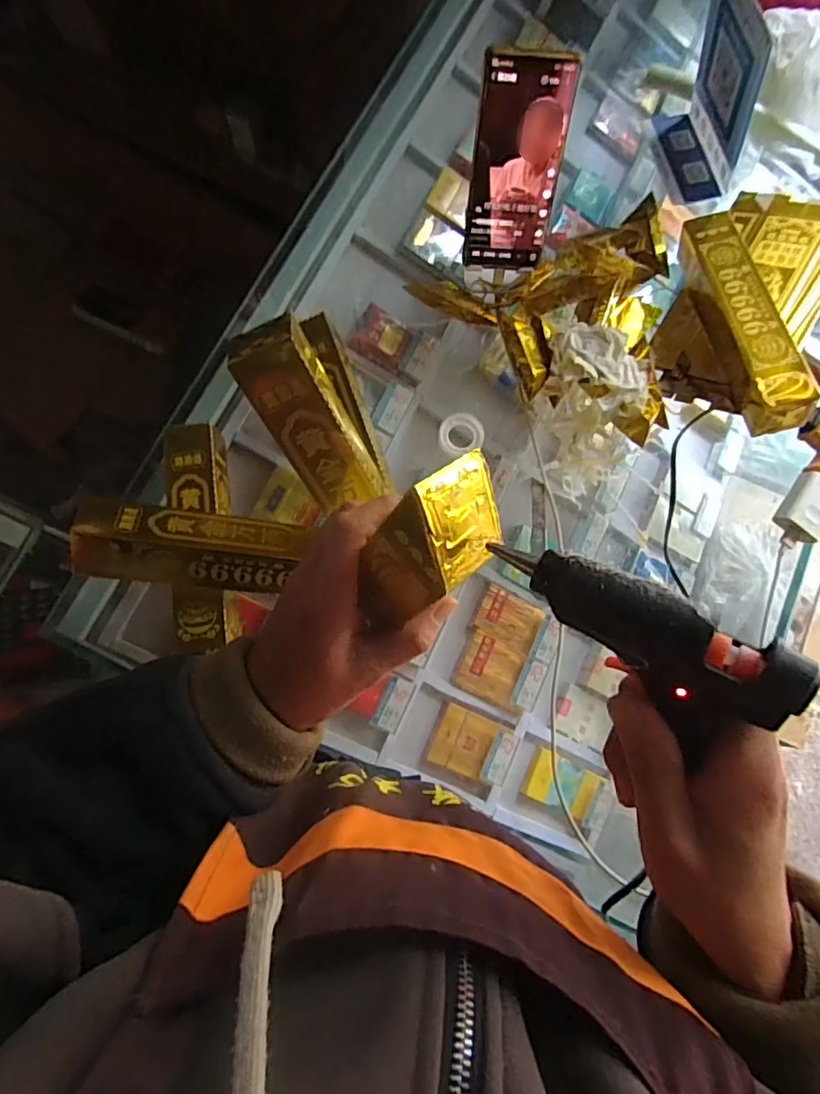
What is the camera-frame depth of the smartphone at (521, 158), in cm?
46.7
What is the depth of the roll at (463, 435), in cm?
52.3
